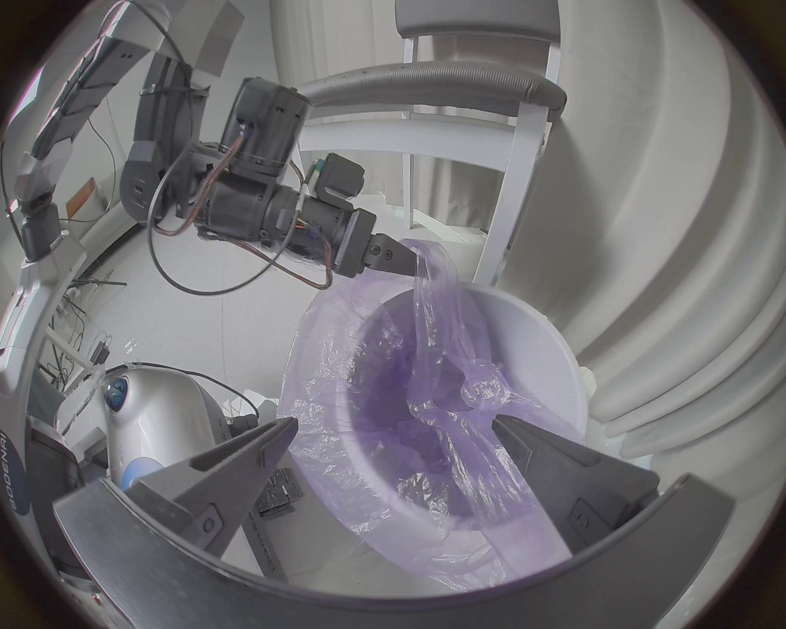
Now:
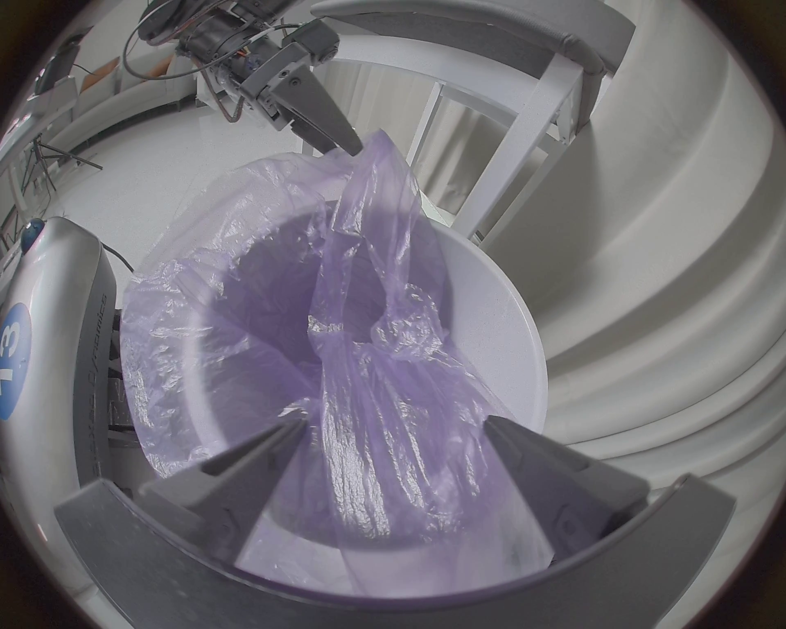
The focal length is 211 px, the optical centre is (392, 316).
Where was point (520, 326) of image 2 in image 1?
[556, 348]
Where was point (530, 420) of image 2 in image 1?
[577, 420]
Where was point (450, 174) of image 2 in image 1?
[447, 193]
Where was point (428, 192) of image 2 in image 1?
[433, 214]
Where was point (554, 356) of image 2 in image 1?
[596, 338]
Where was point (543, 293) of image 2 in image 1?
[571, 281]
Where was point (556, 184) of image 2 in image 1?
[550, 185]
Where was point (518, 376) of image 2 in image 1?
[563, 387]
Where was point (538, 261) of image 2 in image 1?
[556, 255]
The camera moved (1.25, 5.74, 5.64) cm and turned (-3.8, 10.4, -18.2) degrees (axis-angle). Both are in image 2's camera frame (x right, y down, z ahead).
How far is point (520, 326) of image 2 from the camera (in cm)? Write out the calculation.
In image 1: (556, 348)
Lens distortion: too large to triangulate
Depth by eye ≈ 15.5 cm
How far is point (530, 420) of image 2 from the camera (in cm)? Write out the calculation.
In image 1: (577, 420)
Lens distortion: too large to triangulate
Depth by eye ≈ 11.1 cm
